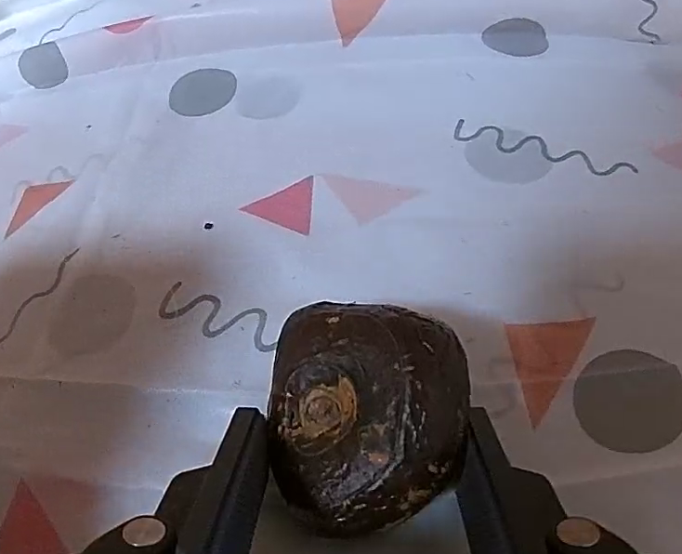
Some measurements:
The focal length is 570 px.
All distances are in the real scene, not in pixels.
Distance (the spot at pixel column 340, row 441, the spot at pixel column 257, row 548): 33 mm
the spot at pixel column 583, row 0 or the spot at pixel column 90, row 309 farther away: The spot at pixel column 583, row 0
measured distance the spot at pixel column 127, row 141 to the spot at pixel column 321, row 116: 80 mm
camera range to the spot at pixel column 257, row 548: 111 mm
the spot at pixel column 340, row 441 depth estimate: 103 mm
